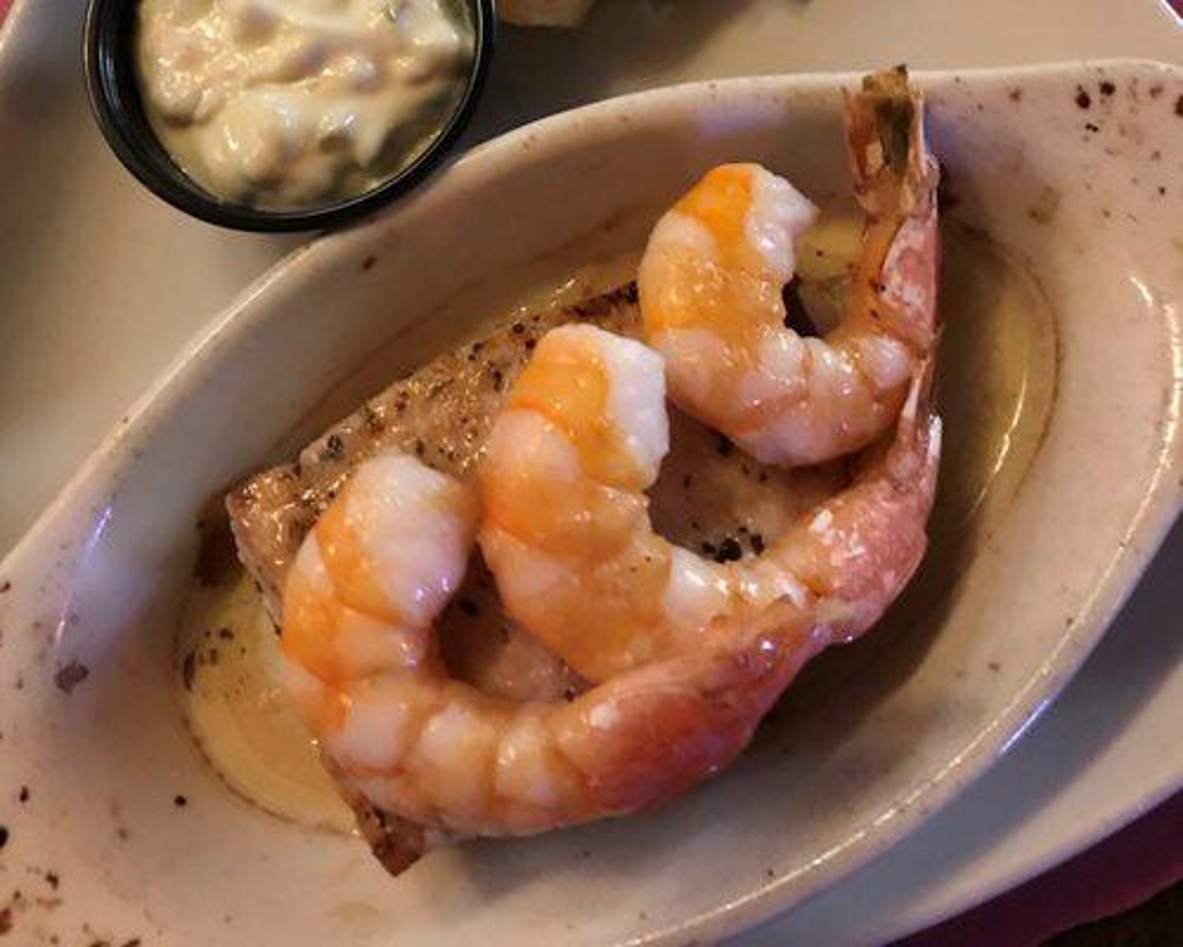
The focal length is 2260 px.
the shrimp at (481,732) z distance from camera = 34 cm.
camera range to the grilled salmon fillet = 37 cm.
point (195,76) camera depth = 37 cm.
depth order point (1151,247) vs point (595,58) - farther = Point (595,58).
